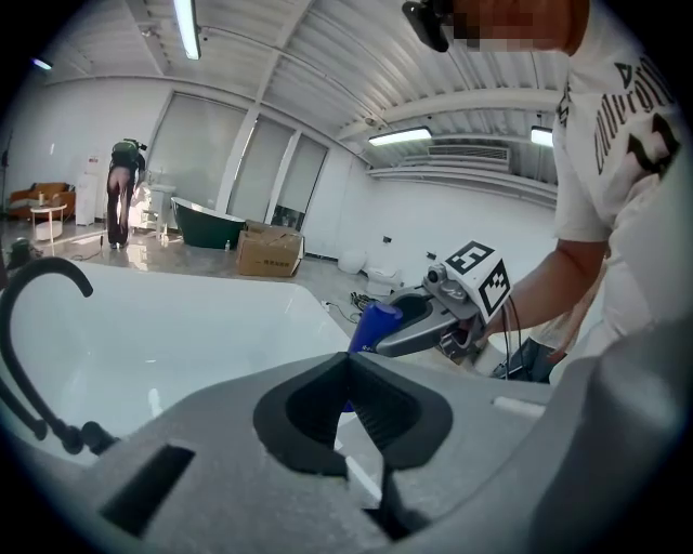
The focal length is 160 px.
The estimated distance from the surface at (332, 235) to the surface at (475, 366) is 400 centimeters.
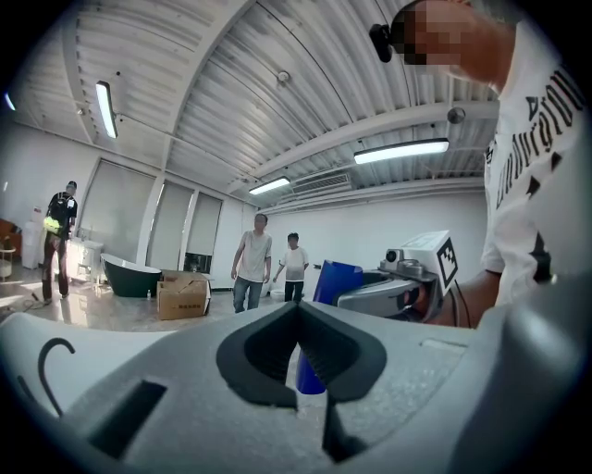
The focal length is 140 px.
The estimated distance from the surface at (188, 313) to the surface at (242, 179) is 261 centimeters.
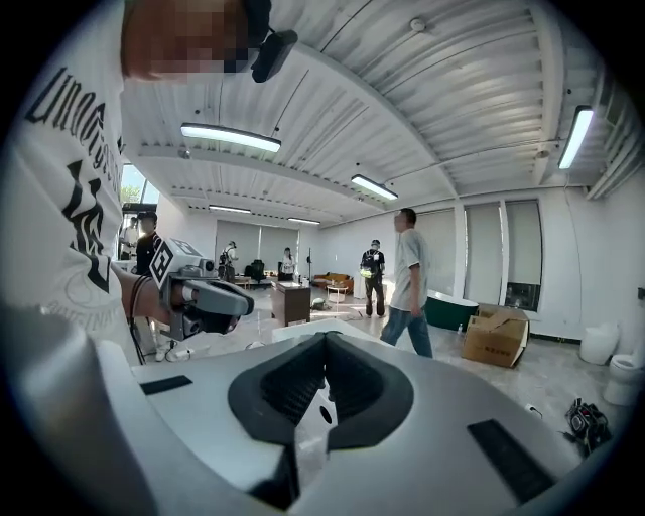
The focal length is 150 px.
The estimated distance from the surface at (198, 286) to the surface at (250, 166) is 277 centimeters.
